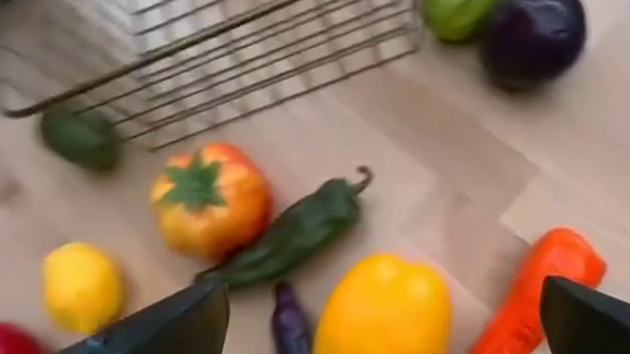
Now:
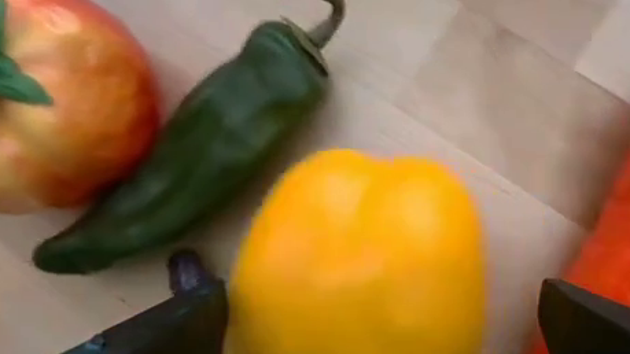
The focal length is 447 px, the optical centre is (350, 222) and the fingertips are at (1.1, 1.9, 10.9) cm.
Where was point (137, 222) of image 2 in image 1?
[251, 269]
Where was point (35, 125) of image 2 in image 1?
[217, 215]
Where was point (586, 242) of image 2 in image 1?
[493, 318]
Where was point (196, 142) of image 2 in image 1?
[287, 233]
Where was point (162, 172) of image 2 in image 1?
[267, 245]
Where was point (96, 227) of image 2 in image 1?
[229, 268]
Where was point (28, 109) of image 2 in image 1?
[216, 208]
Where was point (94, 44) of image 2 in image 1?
[250, 182]
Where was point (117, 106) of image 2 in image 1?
[253, 211]
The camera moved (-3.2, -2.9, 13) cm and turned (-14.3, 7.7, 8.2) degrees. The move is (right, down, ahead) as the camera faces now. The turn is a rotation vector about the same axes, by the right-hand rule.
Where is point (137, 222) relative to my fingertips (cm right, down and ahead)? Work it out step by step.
In image 1: (251, 269)
Lens distortion: small
Corrected for the turn = (251, 269) rotated by (14.3, -7.7, -8.2) degrees = (185, 175)
Parallax in x = 185 - 137 = 48 px
Pixels from centre = 185 - 350 = -165 px
Depth = (focal length * move right - pixels from centre * move ahead) / parallax = (447 * (-3.2) - (-165) * 13) / 48 = (-1430.4 - (-2145)) / 48 = 714.6 / 48 = 14.9 cm
Right of the camera = (x - centre x) * depth / focal length = (137 - 350) * 14.9 / 447 = -7.1 cm
Down from the camera = (y - centre y) * depth / focal length = (222 - 222) * 14.9 / 447 = 0.0 cm
Offset = (right, down, depth) - fingertips = (-7.1, 0.0, 14.9) - (1.1, 1.9, 10.9) = (-8.2, -1.9, 4.0) cm
Between the fingers? no
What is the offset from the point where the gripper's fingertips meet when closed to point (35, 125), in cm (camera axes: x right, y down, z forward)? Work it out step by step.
In image 1: (217, 215)
Lens distortion: small
Corrected for the turn = (217, 215) rotated by (14.3, -7.7, -8.2) degrees = (135, 123)
Parallax in x = 135 - 35 = 100 px
Pixels from centre = 135 - 350 = -215 px
Depth = (focal length * move right - pixels from centre * move ahead) / parallax = (447 * (-3.2) - (-215) * 13) / 100 = (-1430.4 - (-2795)) / 100 = 1364.6 / 100 = 13.6 cm
Right of the camera = (x - centre x) * depth / focal length = (35 - 350) * 13.6 / 447 = -9.6 cm
Down from the camera = (y - centre y) * depth / focal length = (125 - 222) * 13.6 / 447 = -3.0 cm
Offset = (right, down, depth) - fingertips = (-9.6, -3.0, 13.6) - (1.1, 1.9, 10.9) = (-10.7, -4.9, 2.7) cm
Between the fingers? no
